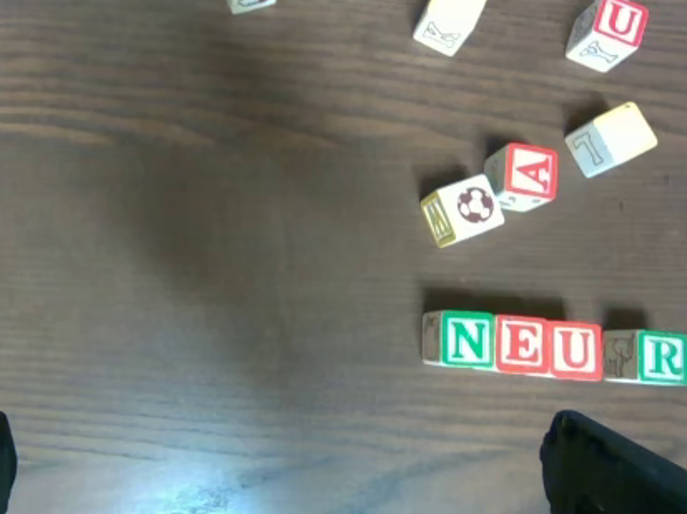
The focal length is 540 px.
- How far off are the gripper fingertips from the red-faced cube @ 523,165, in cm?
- approx 26.7 cm
